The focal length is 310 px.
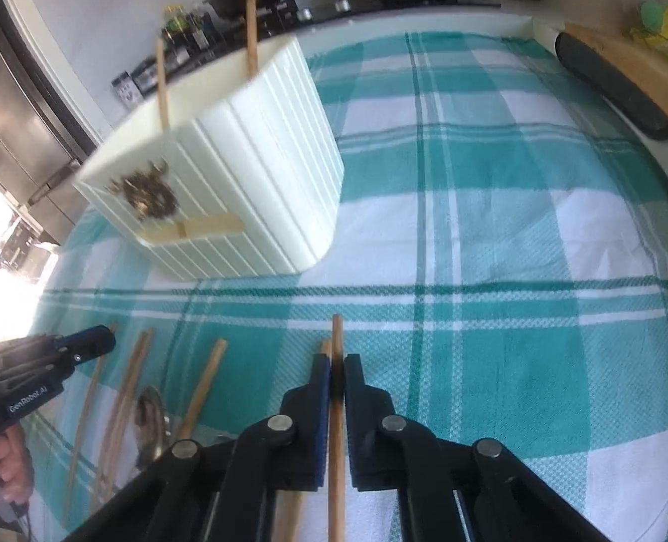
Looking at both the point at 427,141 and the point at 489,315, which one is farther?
the point at 427,141

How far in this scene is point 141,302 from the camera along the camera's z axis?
0.795 ft

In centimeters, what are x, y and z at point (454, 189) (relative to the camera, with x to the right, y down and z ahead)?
(8.7, -6.0, 20.6)

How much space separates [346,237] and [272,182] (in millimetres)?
76

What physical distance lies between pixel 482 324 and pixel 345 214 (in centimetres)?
12.4

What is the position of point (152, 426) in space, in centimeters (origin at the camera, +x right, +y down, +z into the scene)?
(-11.3, 9.6, 15.0)

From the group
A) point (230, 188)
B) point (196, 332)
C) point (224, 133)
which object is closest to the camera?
point (224, 133)

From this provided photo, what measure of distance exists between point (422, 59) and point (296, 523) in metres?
0.530

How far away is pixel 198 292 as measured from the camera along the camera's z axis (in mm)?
225

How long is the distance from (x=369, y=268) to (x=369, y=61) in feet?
1.280

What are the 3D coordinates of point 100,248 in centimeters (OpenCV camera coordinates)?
(-32.1, -3.3, 33.4)

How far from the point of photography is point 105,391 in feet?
0.651

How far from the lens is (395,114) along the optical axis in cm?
28.4

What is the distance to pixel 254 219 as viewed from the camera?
0.162 m

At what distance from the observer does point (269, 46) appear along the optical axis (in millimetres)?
176

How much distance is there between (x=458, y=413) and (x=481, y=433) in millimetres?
17

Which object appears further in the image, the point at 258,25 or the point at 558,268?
the point at 258,25

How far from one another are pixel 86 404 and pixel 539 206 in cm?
41.0

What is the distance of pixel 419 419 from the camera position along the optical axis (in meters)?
0.134

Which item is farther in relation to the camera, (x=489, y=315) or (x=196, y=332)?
(x=196, y=332)

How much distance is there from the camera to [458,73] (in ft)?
1.033

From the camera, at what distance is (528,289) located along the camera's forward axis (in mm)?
152

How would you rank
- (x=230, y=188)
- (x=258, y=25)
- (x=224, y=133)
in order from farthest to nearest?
(x=258, y=25)
(x=230, y=188)
(x=224, y=133)
